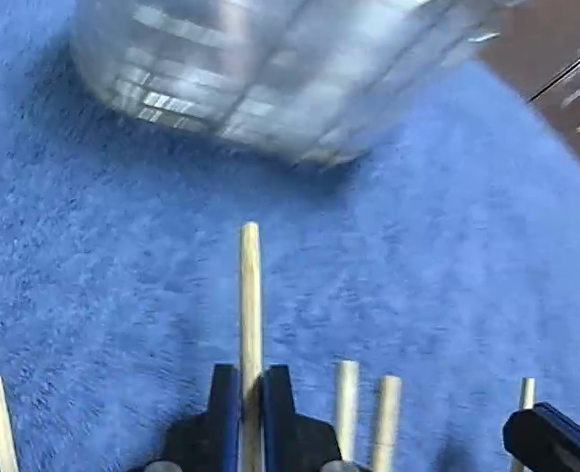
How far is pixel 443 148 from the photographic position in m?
0.27

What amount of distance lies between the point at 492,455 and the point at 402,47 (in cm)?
18.0

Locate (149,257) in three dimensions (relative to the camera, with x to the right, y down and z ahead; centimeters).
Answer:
(-4.8, 0.7, 16.1)

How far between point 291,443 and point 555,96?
3.592ft

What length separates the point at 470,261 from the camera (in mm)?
239

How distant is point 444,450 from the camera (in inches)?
7.32

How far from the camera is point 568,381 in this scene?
0.25 meters

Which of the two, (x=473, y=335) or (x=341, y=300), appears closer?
(x=341, y=300)

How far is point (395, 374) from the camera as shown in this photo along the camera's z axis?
0.622ft

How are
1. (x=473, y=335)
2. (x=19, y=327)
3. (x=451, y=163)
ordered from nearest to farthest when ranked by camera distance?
(x=19, y=327)
(x=473, y=335)
(x=451, y=163)

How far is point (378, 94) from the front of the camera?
0.17 m

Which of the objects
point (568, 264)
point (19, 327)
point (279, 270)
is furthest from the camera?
point (568, 264)

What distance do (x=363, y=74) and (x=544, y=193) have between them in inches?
8.50

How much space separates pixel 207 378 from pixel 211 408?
0.05 m

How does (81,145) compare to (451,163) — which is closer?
(81,145)

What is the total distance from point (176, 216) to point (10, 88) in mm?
83

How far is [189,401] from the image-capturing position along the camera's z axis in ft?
0.48

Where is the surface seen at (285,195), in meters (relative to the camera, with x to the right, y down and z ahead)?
(-0.002, -0.016, 0.199)

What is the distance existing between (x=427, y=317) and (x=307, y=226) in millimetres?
69

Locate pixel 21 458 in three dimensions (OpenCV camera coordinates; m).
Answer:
(-0.077, 0.065, 0.115)

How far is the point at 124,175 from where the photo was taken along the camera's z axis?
0.17 meters

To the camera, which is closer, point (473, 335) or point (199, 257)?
point (199, 257)

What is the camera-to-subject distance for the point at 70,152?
16.1 centimetres
